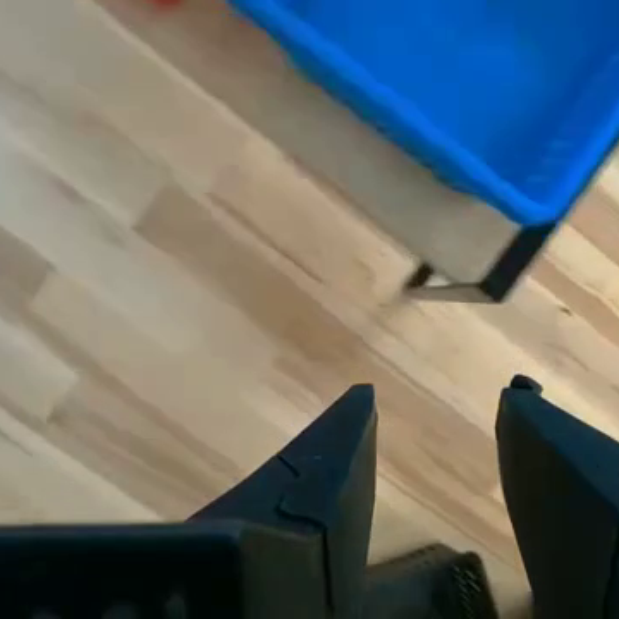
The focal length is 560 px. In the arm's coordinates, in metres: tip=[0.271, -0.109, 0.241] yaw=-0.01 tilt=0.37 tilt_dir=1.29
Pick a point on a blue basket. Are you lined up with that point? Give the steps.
Blue basket: at (496, 86)
Going straight down, the gripper lands at: (363, 337)
Gap right in the image ≈ 0.042 m
Gap up in the image ≈ 0.104 m
Image right, in the arm's axes = (cos(yaw), sin(yaw)) = (cos(-0.01), sin(-0.01)) = (1.000, -0.010)
Image up, in the arm's axes = (-sin(yaw), cos(yaw)) = (0.010, 1.000)
Move = gap right × image right + gap up × image up = 0.042 × (1.000, -0.010) + 0.104 × (0.010, 1.000) = (0.043, 0.104) m
Goal = tip + move = (0.271, -0.109) + (0.043, 0.104) = (0.314, -0.005) m
Distance to move = √(0.043² + 0.104²) = 0.113 m
Lined up (within 0.02 m)? 0.113 ≥ 0.02, so no
